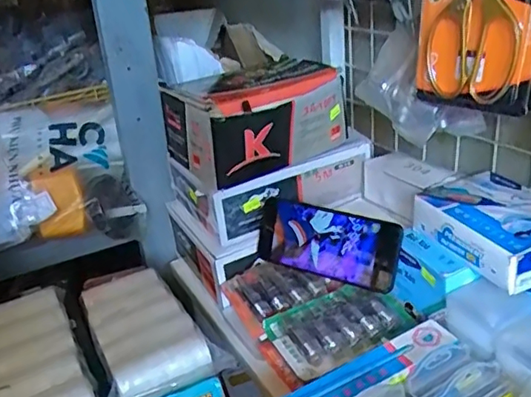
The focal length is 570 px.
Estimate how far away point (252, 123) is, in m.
0.63
